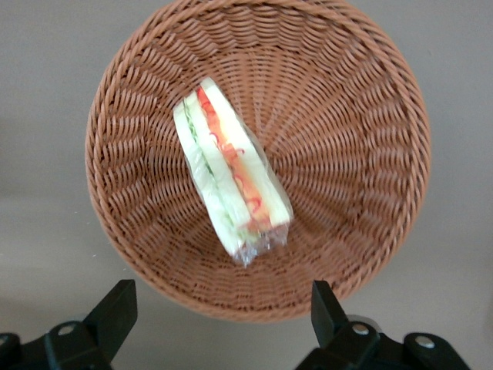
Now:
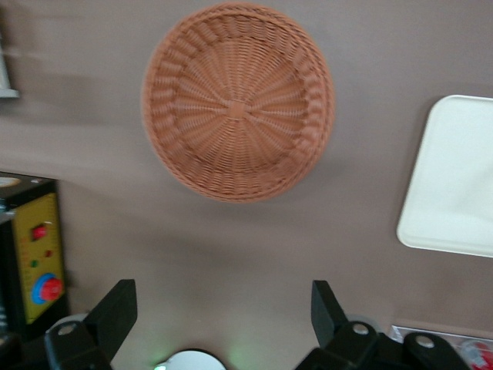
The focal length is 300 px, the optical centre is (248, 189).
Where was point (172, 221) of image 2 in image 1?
[149, 339]
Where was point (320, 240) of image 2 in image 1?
hidden
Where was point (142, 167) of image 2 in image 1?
[95, 260]
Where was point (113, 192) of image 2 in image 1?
[47, 301]
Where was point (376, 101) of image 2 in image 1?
[472, 143]
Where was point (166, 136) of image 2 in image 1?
[132, 215]
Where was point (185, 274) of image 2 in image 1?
out of view
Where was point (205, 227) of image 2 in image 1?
[202, 344]
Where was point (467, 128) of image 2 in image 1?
out of view
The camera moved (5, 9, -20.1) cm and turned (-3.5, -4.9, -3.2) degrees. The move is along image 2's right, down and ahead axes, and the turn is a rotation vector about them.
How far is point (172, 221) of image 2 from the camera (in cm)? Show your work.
In image 1: (149, 339)
Lens distortion: small
Corrected for the turn = (149, 339) rotated by (3.5, 4.9, 3.2) degrees = (172, 309)
Parallax in y = 309 - 221 = 88 px
Pixels from centre = 309 - 189 = 120 px
Depth = (focal length · move down - pixels from centre · move ahead) / parallax = (300 · 9 - 120 · (-20.1)) / 88 = (2700 - (-2412)) / 88 = 5112 / 88 = 58.1 cm
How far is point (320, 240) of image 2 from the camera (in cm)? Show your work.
In image 1: hidden, so can't triangulate
Estimated depth ≈ 56.4 cm
